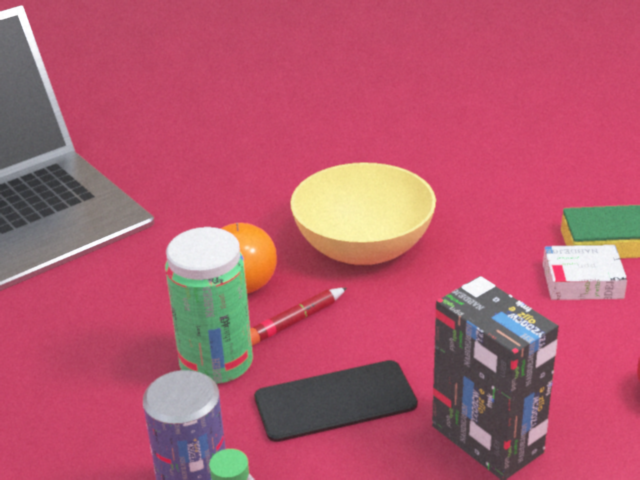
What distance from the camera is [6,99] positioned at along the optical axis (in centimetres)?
146.7

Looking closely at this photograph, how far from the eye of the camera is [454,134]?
1.542m

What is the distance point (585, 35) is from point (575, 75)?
0.149 meters

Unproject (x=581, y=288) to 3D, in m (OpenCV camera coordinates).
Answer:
(0.291, 0.054, 1.218)

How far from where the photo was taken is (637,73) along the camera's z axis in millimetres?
1675

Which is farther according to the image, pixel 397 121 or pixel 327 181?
pixel 397 121

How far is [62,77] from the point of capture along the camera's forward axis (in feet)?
5.696

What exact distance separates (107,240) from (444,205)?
425 millimetres

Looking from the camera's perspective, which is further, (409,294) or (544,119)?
(544,119)

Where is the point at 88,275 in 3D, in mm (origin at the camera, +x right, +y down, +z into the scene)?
(-275, 42, 1299)

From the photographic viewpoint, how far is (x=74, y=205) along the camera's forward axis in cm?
140.4

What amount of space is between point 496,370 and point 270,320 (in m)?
0.317

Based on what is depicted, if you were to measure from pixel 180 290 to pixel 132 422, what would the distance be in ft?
0.477

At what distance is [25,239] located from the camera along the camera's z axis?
4.413 feet

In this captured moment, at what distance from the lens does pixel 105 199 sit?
141.3cm

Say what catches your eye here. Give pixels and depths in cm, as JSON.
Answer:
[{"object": "box", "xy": [584, 272], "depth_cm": 122.3}, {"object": "bowl", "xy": [363, 211], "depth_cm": 136.7}]

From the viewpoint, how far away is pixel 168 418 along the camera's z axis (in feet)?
3.033

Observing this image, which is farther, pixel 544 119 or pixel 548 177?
pixel 544 119
